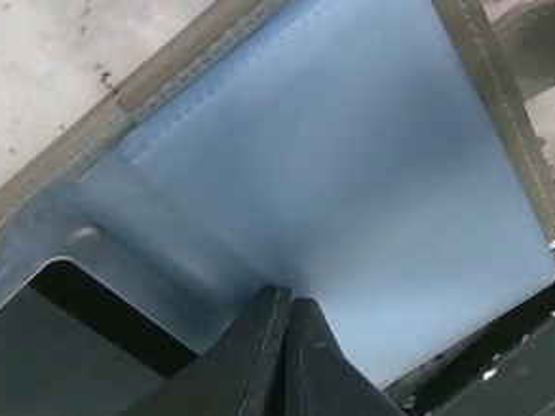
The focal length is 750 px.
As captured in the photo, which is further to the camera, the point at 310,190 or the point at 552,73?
the point at 552,73

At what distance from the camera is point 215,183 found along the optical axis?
0.397 ft

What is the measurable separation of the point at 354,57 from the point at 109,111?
0.039 metres

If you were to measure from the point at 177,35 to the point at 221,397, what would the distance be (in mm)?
56

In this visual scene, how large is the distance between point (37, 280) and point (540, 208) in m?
0.109

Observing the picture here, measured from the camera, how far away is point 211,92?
11.3 cm

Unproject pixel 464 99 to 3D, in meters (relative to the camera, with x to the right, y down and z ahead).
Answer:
(0.033, -0.019, 0.130)

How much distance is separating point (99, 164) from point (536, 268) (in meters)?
0.098

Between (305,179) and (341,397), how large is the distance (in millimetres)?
46

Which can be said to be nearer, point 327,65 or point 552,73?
point 327,65

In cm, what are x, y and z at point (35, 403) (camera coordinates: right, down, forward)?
(-4.2, 3.4, 13.1)

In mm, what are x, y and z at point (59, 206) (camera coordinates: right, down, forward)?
(-33, 0, 116)

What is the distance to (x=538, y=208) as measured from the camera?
165 millimetres

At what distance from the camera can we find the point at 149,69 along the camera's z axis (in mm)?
117

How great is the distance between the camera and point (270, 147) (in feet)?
0.397

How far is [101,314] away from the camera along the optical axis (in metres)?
0.127

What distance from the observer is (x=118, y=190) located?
11.6cm

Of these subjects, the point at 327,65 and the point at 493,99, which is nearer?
the point at 327,65

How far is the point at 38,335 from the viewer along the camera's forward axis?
0.404 ft

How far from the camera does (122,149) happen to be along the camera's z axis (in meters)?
0.115
